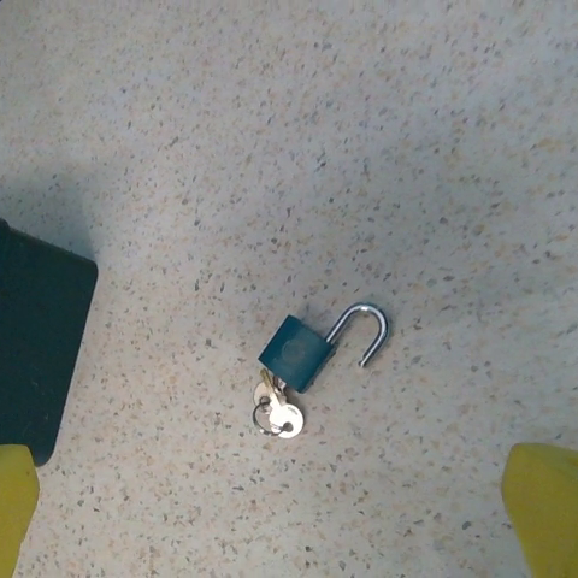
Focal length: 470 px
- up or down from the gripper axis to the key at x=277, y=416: down
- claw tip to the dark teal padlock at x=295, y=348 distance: 11 cm
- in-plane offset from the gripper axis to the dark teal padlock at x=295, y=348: right 1 cm, down 4 cm
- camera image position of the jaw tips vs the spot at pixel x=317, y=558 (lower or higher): higher
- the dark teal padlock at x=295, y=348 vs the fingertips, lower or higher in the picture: higher
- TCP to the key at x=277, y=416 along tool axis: 9 cm
